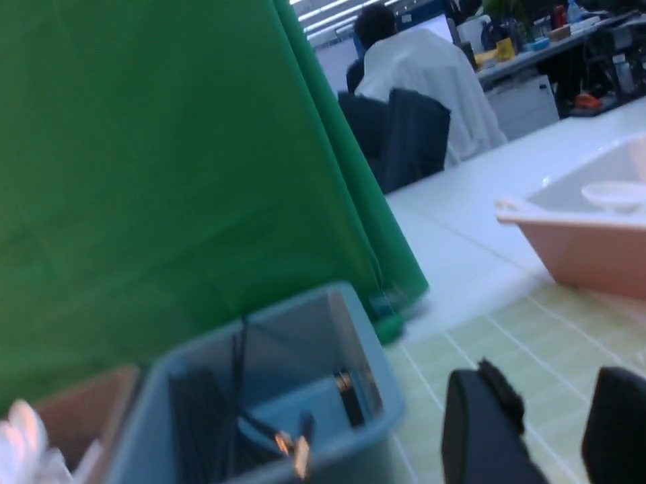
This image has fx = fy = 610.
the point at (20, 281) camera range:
0.55 meters
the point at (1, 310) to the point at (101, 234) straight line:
0.12 meters
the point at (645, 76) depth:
0.97 meters
